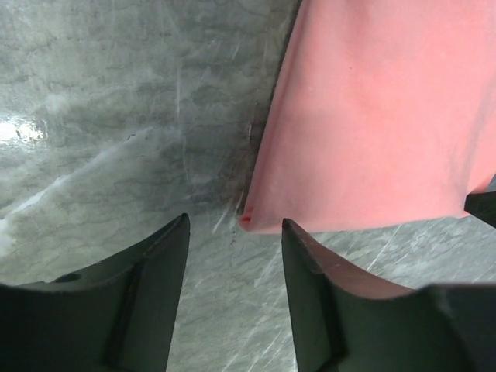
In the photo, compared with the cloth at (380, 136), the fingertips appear lower.
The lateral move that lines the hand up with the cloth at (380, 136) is 3.2 inches to the right.
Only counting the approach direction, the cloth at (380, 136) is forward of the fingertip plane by 2.1 inches.
